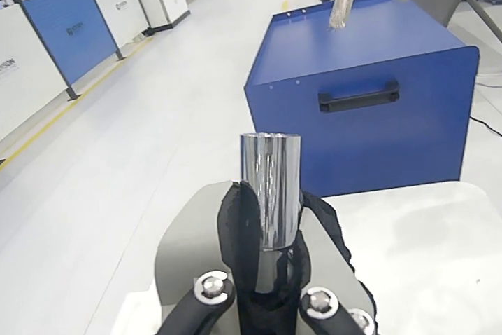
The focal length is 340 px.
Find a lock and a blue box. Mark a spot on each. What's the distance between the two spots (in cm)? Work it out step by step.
Lock: at (269, 198), depth ≈ 11.3 cm
Blue box: at (366, 80), depth ≈ 58.4 cm
Offset in the image plane ≈ 28.8 cm
Depth offset = 58.4 - 11.3 = 47.1 cm
Total distance = √(offset in the image plane² + depth offset²) = √(28.8² + 47.1²) = 55.2 cm
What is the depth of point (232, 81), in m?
3.047
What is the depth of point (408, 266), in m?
0.502
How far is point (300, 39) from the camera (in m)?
0.806
